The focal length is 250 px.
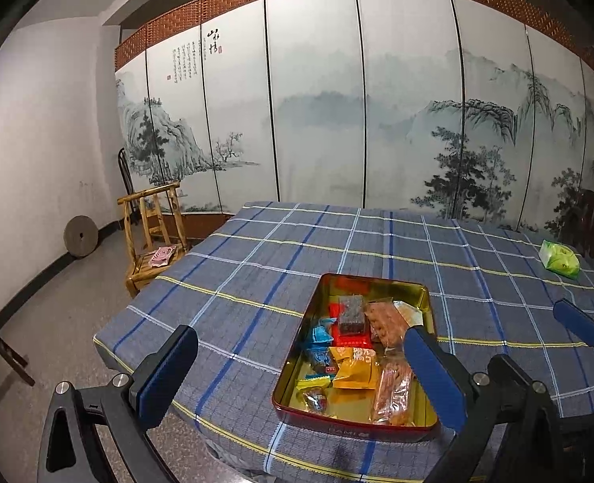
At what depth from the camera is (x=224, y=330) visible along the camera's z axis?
35.9 cm

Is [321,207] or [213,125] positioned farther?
[213,125]

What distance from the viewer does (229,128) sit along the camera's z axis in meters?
1.358

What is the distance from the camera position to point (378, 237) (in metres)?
0.599

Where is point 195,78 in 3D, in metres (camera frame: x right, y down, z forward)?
(-0.663, -1.077, 1.248)

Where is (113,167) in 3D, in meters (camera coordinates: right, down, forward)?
(-2.304, -0.965, 2.343)

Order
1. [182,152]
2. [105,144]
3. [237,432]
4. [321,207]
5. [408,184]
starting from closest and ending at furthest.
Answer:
[237,432] → [321,207] → [408,184] → [182,152] → [105,144]

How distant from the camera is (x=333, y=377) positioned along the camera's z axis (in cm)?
26.3

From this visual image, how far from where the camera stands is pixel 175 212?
1.259 meters

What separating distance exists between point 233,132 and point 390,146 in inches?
36.02

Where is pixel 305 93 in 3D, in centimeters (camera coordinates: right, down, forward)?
(4.0, -76.9, 110.4)

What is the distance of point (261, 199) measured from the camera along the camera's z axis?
59.33 inches

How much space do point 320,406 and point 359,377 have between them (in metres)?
0.059

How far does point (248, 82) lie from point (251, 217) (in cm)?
93.2

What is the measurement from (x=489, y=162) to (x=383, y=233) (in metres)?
0.905

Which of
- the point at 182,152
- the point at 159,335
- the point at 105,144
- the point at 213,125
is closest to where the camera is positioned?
the point at 159,335

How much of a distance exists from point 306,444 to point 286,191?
132.1cm

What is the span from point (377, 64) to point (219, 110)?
3.126ft

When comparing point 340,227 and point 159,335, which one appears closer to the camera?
point 159,335

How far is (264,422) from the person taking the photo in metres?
0.224

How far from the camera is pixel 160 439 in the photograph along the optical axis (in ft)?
1.969

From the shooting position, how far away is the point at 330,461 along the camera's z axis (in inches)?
6.97

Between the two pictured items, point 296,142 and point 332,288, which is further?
point 296,142
